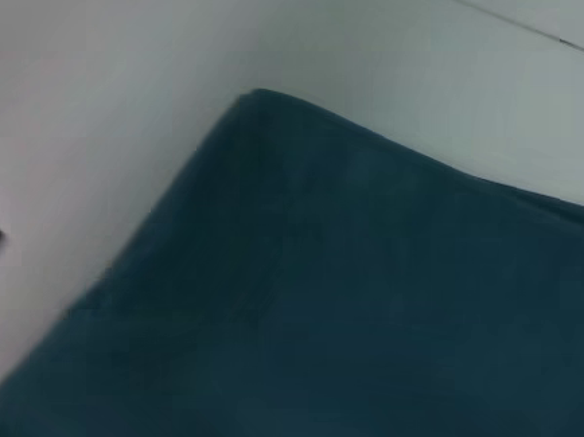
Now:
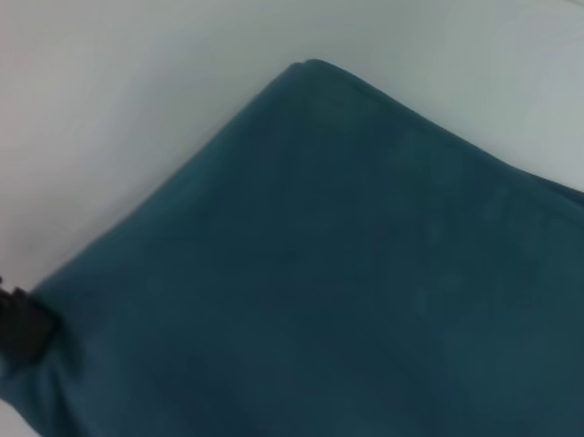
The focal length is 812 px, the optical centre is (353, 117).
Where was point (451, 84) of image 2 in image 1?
[353, 83]
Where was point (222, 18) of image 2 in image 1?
[135, 20]
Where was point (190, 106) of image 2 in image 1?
[98, 106]
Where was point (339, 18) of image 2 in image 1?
[249, 20]
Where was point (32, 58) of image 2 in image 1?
out of view
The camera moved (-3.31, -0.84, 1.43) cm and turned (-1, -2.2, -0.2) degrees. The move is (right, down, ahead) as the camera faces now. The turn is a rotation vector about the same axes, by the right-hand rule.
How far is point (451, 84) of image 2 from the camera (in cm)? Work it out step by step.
Same point in image 1: (353, 83)
Lens distortion: small
Without the rotation = (353, 83) rotated by (1, 2.2, 0.2) degrees = (384, 69)
Parallax in x = 384 - 451 = -67 px
Pixels from centre = 384 - 353 = 31 px
Depth = (focal length · move right - pixels from centre · move ahead) / parallax = (812 · (-3.31) - 31 · 1.43) / (-67) = (-2687.72 - 44.33) / (-67) = -2732.05 / (-67) = 40.8 cm
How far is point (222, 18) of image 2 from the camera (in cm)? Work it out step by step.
Same point in image 1: (135, 20)
Lens distortion: small
Without the rotation = (135, 20) rotated by (1, 2.2, 0.2) degrees = (168, 6)
Parallax in x = 168 - 222 = -54 px
Pixels from centre = 168 - 353 = -185 px
Depth = (focal length · move right - pixels from centre · move ahead) / parallax = (812 · (-3.31) - (-185) · 1.43) / (-54) = (-2687.72 - (-264.55)) / (-54) = -2423.17 / (-54) = 44.9 cm
